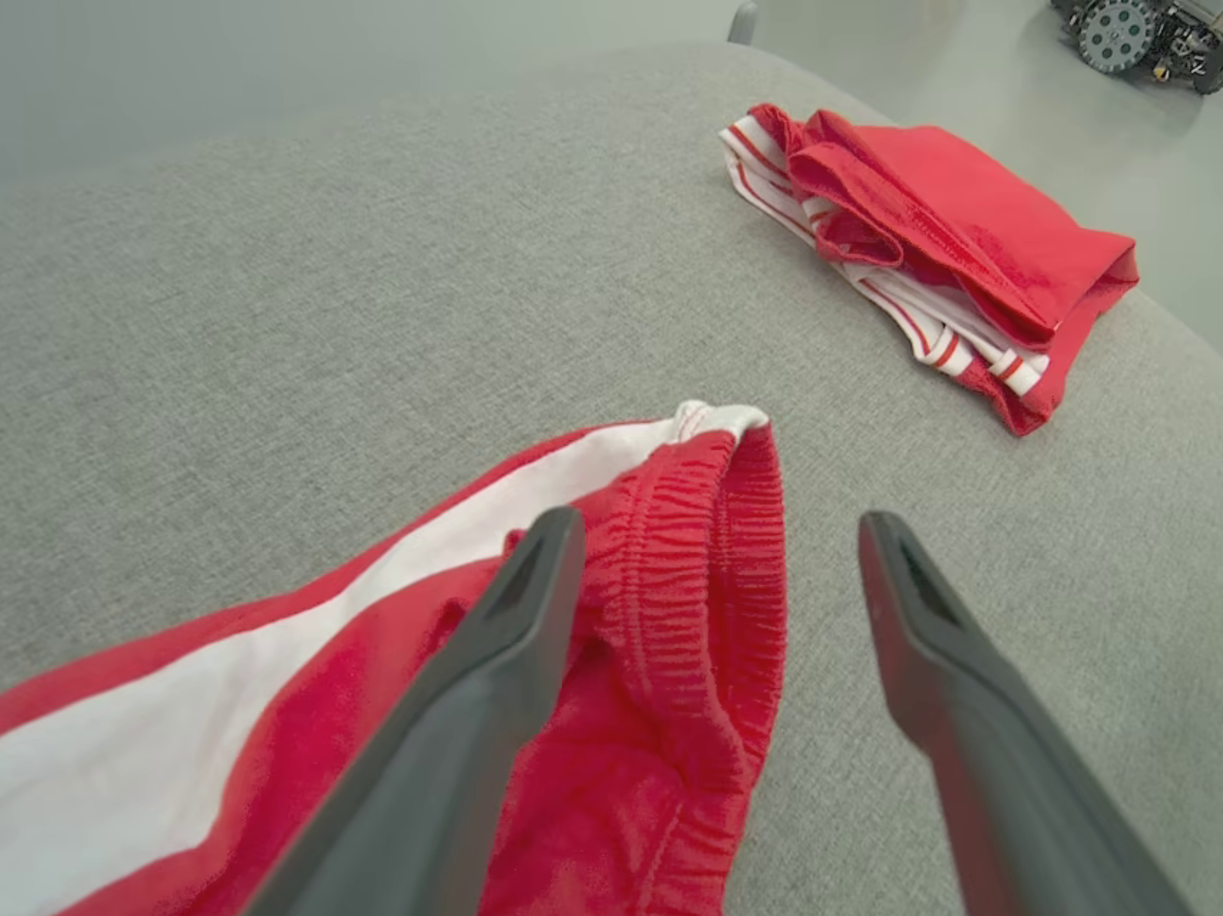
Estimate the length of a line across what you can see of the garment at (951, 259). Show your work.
True size ≈ 20.4 cm
Edge pixels: (736, 122), (1081, 342)
Size in pixels = sqrt((1081 - 736)^2 + (342 - 122)^2) = 409 px
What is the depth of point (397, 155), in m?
0.28
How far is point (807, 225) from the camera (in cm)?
33.5
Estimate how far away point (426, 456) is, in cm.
19.6
